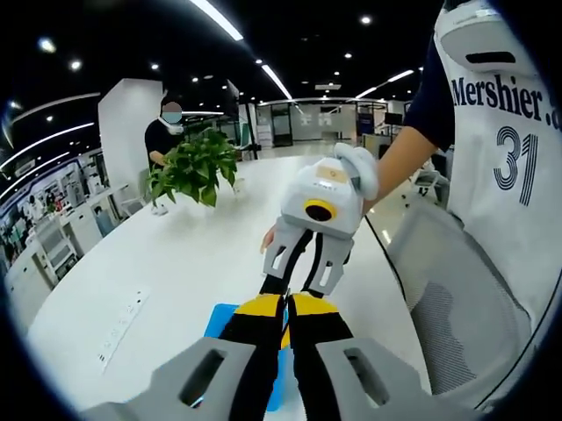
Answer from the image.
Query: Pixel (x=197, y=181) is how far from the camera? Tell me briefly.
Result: Roughly 0.58 metres from the viewpoint.
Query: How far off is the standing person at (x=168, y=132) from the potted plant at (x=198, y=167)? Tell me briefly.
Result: Around 0.99 metres.
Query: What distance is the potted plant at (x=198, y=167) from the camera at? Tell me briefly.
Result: Roughly 0.54 metres.
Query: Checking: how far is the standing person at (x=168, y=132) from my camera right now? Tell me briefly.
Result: That's 1.15 metres.
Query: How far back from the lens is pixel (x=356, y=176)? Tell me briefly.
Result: Depth: 0.15 metres.
